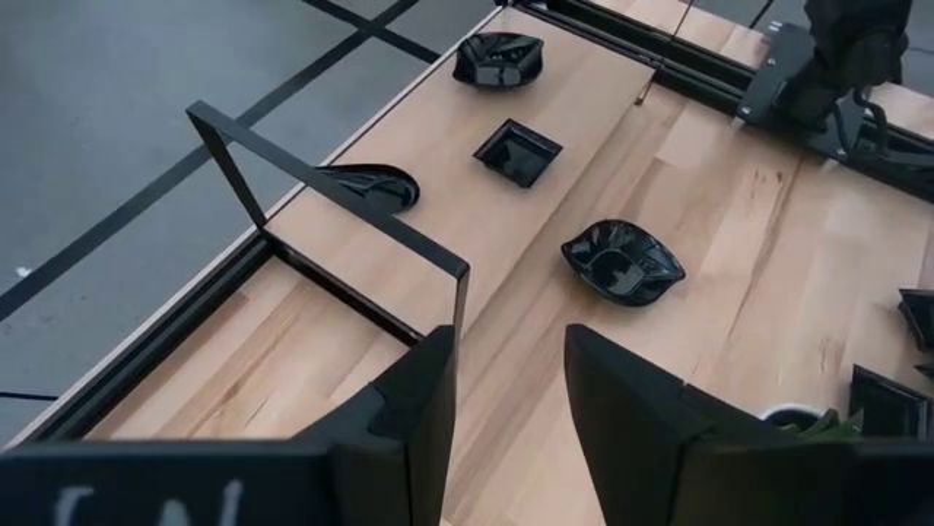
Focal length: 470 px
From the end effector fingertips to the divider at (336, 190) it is 180 mm.
